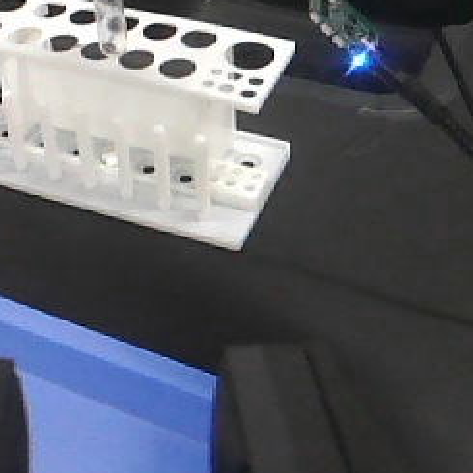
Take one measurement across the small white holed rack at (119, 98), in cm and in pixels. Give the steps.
Real size ≈ 13.7 cm
Edges: (95, 212), (138, 10)
Apparent size = √((138 - 95)² + (212 - 10)²) = 207 px
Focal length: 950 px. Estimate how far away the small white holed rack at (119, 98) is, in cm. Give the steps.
Depth = focal length × real size / apparent size = 950 × 13.7 / 207 = 62.9 cm
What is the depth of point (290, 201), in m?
0.621
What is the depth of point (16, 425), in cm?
10.9
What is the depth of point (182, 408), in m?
0.484
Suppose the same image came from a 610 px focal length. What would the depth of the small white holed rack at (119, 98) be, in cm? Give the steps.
Depth = focal length × real size / apparent size = 610 × 13.7 / 207 = 40.4 cm
